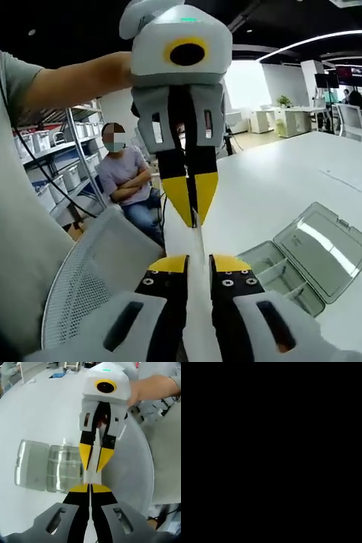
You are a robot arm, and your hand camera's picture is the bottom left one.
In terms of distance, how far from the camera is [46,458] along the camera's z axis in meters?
0.250

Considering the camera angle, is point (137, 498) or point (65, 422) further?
point (65, 422)

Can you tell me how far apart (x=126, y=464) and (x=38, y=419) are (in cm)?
46.2

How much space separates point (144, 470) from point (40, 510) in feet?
1.352

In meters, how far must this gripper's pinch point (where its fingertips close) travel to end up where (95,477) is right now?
0.188

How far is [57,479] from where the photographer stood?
268 millimetres

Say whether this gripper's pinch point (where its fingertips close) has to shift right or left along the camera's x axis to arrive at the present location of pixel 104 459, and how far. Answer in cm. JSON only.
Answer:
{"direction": "right", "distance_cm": 2.9}

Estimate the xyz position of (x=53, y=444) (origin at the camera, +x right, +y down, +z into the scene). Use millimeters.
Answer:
(-156, -35, 307)

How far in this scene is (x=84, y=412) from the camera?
12.6 cm

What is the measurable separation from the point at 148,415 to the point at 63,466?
182.3 cm

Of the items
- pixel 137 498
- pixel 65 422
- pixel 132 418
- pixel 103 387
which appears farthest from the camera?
pixel 65 422

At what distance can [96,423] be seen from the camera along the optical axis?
14.1 cm

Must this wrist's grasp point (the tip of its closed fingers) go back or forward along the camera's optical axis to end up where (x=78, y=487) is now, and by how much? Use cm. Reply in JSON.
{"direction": "back", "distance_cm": 3.1}

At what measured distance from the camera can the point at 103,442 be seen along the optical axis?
0.125 m

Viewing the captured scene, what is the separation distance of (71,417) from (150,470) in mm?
407

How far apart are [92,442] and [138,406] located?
200.3 centimetres

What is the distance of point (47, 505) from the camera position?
0.740 feet

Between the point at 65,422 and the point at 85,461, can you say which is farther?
the point at 65,422

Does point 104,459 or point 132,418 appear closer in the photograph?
point 104,459

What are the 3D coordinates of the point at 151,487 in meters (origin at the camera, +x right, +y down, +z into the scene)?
(0.190, 0.112, 0.179)

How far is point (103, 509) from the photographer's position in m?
0.053

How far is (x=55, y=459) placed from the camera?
11.35 inches

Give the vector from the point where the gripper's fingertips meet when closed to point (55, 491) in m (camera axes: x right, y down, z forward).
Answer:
(-0.106, 0.084, 0.098)

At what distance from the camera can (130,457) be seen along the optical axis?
271 mm

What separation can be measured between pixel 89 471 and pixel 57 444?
0.568 ft

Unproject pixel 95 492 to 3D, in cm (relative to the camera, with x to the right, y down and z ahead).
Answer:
(0.6, 4.6, 8.4)

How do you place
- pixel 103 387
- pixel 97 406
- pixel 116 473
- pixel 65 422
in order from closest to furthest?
1. pixel 103 387
2. pixel 97 406
3. pixel 116 473
4. pixel 65 422
